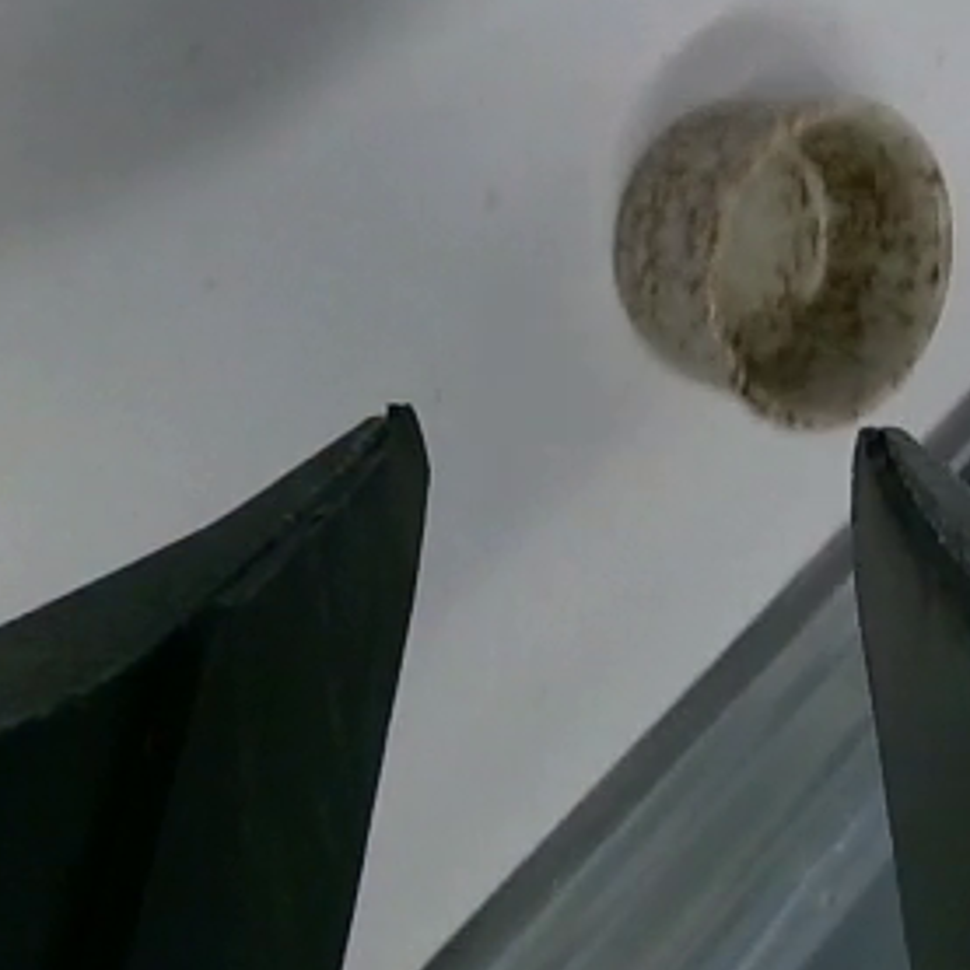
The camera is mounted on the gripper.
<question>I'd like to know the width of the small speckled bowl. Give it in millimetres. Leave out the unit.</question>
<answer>76</answer>
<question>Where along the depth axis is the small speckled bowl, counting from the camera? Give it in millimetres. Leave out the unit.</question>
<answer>328</answer>
